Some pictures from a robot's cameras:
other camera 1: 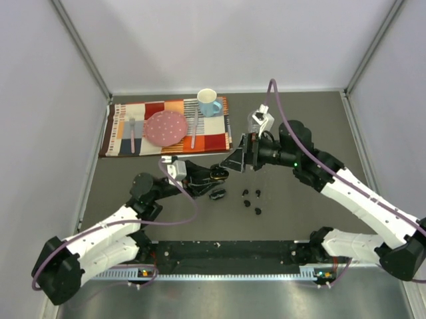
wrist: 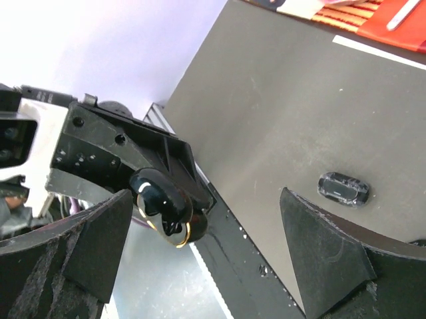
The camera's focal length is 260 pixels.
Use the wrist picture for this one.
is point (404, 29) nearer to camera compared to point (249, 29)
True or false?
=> true
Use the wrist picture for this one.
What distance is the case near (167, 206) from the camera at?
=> 15.3 centimetres
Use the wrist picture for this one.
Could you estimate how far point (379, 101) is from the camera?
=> 36.2 centimetres
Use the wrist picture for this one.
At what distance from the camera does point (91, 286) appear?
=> 9.7 centimetres
